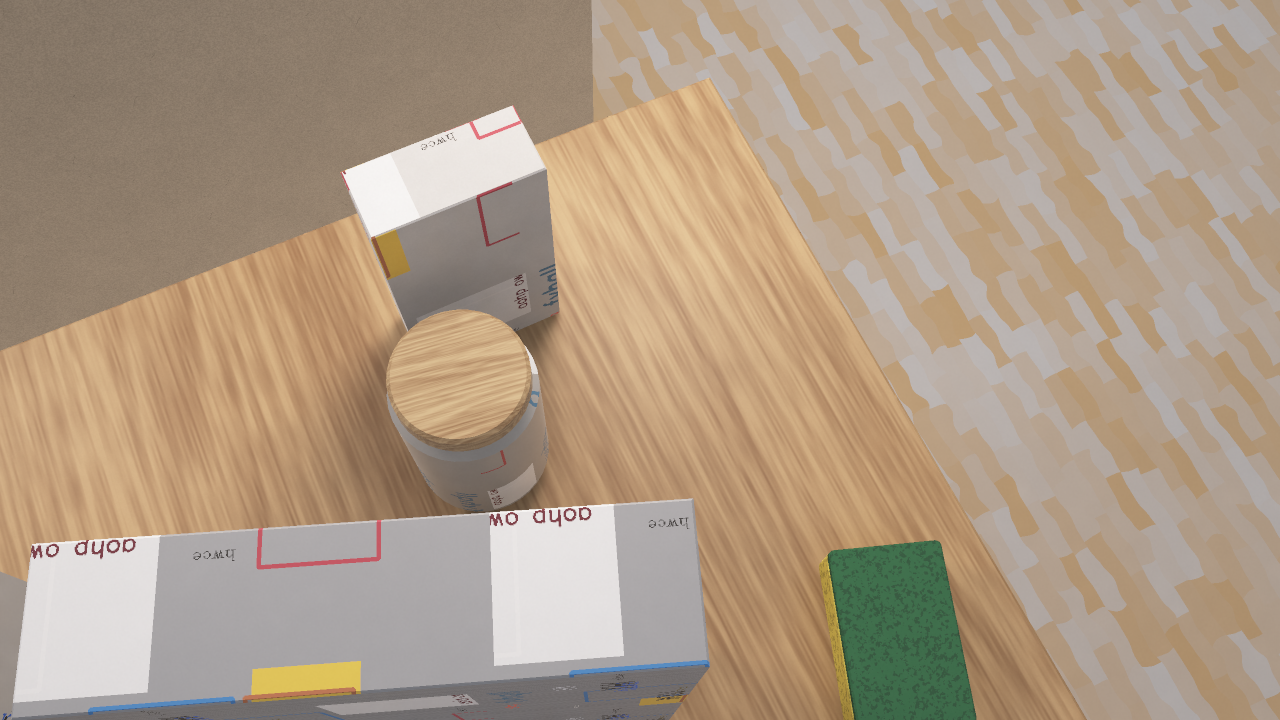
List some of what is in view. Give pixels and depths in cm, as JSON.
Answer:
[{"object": "jar", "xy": [469, 409], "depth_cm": 51.9}]

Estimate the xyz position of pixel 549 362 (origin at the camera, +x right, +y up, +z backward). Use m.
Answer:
(-0.053, -0.001, -0.661)

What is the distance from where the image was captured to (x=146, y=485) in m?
0.626

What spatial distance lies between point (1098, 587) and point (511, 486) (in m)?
0.883

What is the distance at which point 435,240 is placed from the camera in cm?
53.1

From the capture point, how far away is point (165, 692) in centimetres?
33.0

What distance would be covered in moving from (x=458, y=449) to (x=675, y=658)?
8.36 inches

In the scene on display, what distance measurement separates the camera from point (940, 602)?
1.912 feet

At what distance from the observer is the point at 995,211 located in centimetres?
141.0

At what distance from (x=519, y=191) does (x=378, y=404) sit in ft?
0.610

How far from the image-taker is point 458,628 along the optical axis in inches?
13.37

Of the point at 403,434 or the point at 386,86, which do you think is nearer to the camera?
the point at 403,434

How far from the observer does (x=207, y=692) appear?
33.1 cm

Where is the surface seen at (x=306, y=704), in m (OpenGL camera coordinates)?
(-0.103, -0.107, -0.349)

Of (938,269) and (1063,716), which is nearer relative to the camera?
(1063,716)

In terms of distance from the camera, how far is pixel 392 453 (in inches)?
25.10

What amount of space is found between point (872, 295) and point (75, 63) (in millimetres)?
900

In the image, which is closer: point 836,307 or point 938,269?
point 836,307
